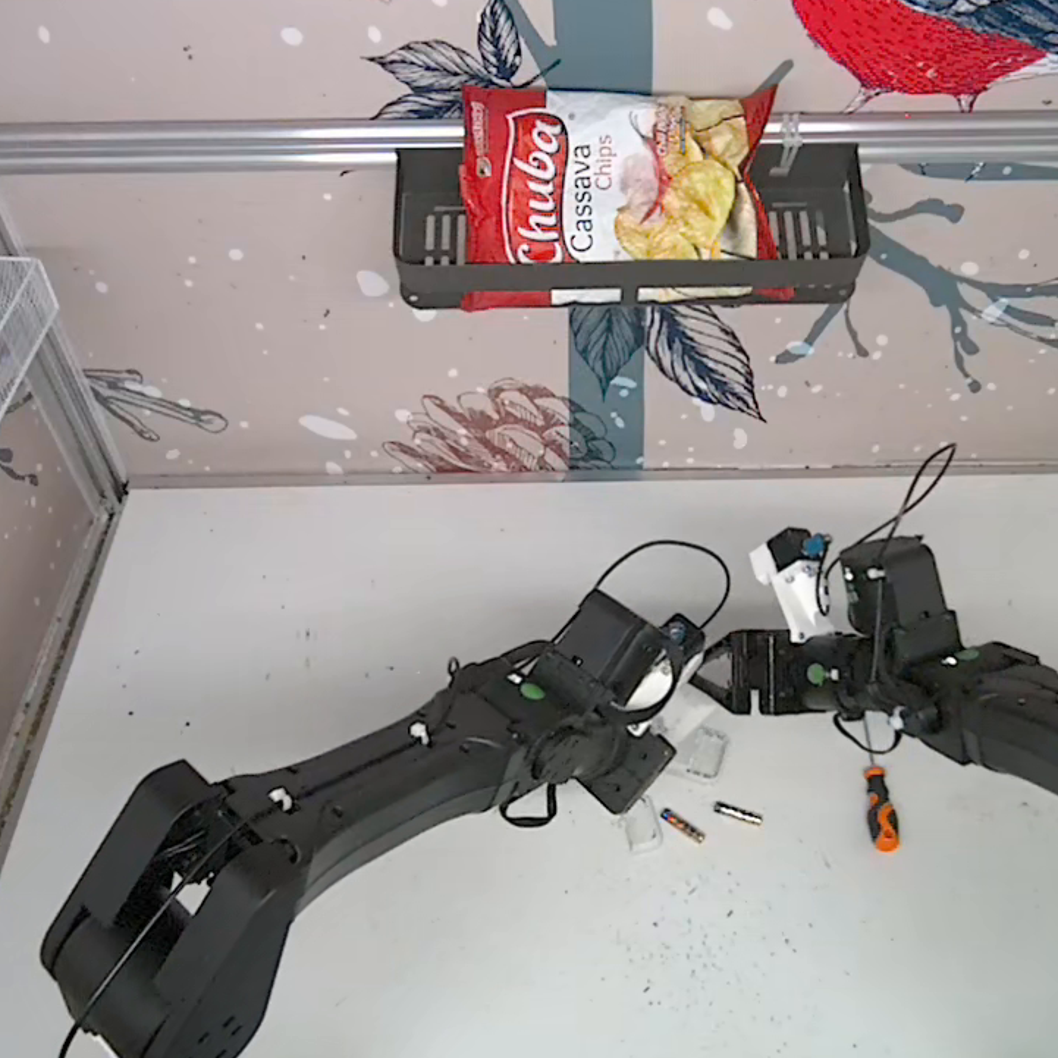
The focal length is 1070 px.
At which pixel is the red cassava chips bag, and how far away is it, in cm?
(551, 173), 88.5 cm
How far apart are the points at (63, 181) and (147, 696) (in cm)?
50.0
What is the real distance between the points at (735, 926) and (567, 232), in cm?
59.7
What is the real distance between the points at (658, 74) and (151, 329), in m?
0.579
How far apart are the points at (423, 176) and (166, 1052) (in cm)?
73.5
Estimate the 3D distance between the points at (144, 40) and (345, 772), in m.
0.705
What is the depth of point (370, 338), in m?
1.128
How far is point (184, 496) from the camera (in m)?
1.254
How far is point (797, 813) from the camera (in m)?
0.962
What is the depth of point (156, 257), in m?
1.062
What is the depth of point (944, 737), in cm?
69.0
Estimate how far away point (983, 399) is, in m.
1.210
